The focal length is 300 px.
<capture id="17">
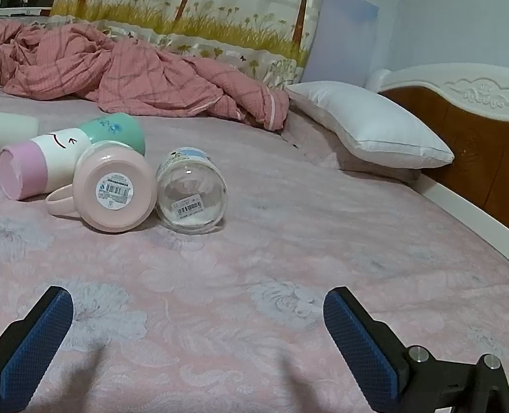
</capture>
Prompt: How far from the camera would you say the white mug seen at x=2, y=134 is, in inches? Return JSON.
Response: {"result_in": 11.3}

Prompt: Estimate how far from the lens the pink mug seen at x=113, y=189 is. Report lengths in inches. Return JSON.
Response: {"result_in": 9.9}

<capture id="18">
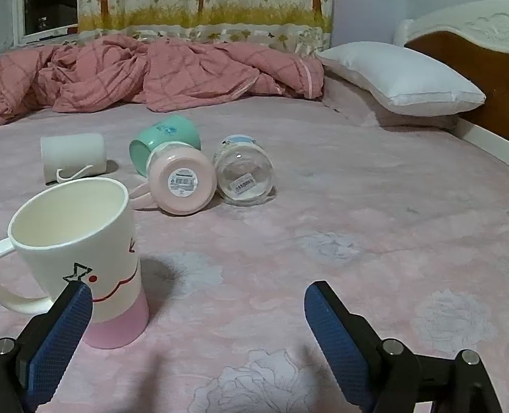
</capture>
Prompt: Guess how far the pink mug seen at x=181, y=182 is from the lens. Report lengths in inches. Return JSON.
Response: {"result_in": 13.5}

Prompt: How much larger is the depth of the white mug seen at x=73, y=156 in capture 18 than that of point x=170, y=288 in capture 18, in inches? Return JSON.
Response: {"result_in": 6.9}

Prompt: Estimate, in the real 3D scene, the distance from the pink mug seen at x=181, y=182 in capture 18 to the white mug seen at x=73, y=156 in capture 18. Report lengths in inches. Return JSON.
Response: {"result_in": 8.6}

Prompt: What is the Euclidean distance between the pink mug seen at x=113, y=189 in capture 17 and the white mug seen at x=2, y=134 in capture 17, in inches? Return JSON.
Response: {"result_in": 8.6}

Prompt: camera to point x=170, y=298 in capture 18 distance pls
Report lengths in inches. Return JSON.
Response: {"result_in": 9.0}

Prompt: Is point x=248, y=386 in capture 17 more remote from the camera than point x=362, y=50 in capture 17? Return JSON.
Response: {"result": false}

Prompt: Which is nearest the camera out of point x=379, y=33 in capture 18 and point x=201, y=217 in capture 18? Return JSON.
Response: {"result": "point x=201, y=217 in capture 18"}

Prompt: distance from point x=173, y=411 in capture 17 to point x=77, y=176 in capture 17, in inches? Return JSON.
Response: {"result_in": 8.4}

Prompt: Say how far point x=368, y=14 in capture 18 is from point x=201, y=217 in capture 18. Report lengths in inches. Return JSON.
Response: {"result_in": 57.2}

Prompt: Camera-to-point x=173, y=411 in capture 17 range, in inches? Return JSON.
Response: {"result_in": 4.8}

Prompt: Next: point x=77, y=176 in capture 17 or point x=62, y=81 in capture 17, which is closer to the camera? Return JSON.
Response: {"result": "point x=77, y=176 in capture 17"}

